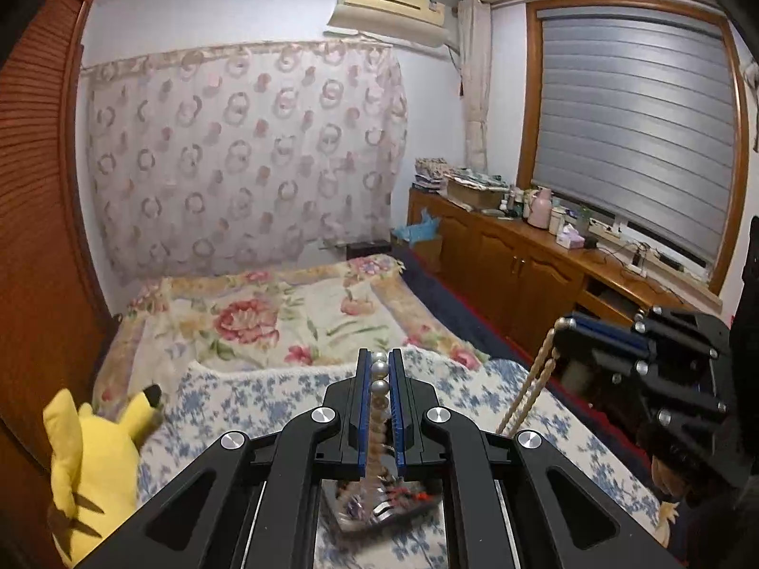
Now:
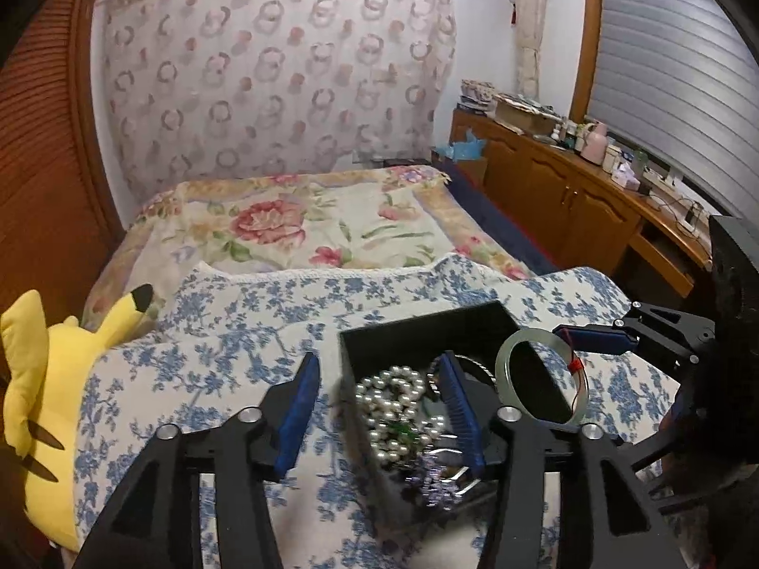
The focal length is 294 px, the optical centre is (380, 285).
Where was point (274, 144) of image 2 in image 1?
[245, 235]
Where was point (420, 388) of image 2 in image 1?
hidden
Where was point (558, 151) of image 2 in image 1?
[505, 222]
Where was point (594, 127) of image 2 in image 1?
[539, 193]
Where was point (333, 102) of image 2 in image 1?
[297, 193]
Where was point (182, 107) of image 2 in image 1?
[160, 196]
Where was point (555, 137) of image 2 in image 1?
[503, 208]
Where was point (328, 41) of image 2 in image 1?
[290, 133]
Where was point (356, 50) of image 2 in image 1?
[316, 140]
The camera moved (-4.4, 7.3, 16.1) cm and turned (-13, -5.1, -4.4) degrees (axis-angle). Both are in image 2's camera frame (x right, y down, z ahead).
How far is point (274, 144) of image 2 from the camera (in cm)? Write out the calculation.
Match in image 1: (245, 235)
Lens distortion: too large to triangulate
Estimated depth ≈ 163.6 cm
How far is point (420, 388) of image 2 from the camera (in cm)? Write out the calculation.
Match in image 1: hidden, so can't triangulate
Estimated depth ≈ 19.4 cm
